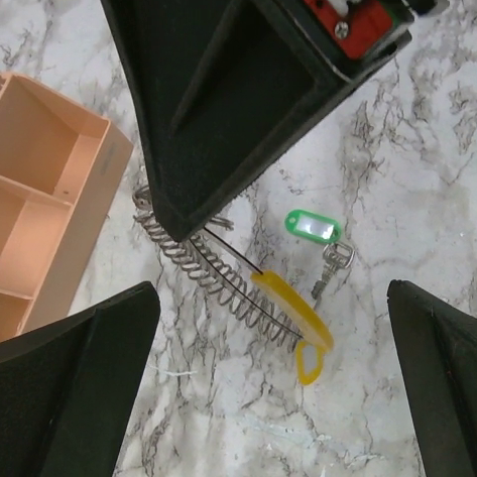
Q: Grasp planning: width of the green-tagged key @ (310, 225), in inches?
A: 0.9 in.
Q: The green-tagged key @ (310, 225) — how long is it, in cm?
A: 4.9 cm.
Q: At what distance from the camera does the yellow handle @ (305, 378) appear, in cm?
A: 30.1 cm.
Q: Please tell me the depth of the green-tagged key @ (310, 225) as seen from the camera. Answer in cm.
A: 33.6 cm.
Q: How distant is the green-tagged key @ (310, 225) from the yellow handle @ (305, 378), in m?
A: 0.123 m.
